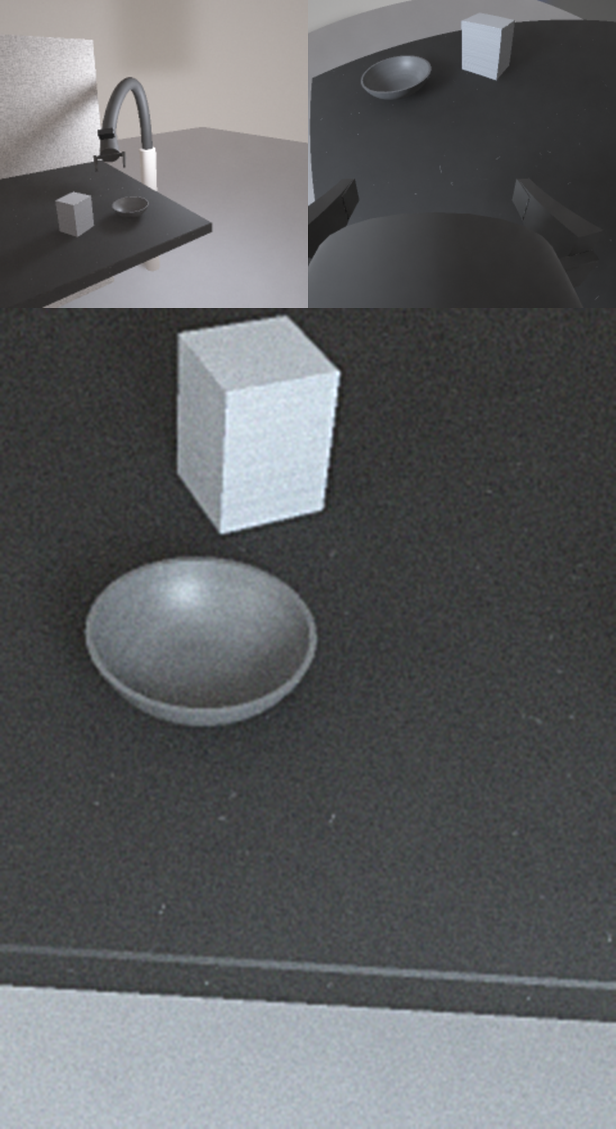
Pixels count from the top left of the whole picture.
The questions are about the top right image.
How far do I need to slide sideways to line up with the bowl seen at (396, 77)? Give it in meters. Left by 0.064 m.
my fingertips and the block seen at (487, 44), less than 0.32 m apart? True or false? True.
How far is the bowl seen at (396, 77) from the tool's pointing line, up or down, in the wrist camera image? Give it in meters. Up by 0.055 m.
